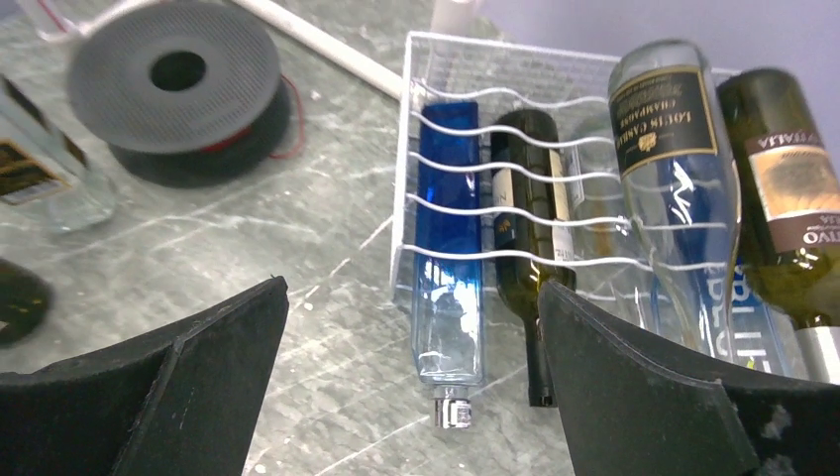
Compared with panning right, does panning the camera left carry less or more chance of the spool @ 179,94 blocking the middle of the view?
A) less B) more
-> B
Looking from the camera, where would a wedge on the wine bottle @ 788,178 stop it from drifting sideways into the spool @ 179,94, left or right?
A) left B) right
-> A
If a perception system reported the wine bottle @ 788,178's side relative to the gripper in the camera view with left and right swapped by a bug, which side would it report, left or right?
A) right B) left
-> B
